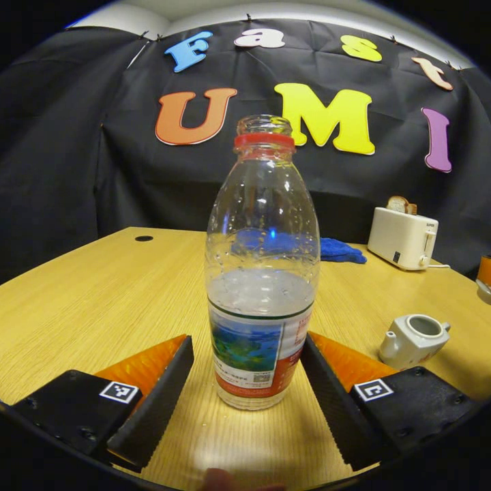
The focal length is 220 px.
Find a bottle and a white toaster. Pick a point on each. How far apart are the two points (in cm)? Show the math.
Bottle: pixel (261, 236), depth ≈ 9.0 cm
White toaster: pixel (404, 232), depth ≈ 41.7 cm
Gap in the image plane ≈ 35.7 cm
Depth gap = 41.7 − 9.0 = 32.7 cm
Total distance = √(gap in the image plane² + depth gap²) = √(35.7² + 32.7²) = 48.4 cm
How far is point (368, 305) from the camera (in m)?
0.278
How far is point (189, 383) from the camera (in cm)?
14.6
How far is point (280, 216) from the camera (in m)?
0.089
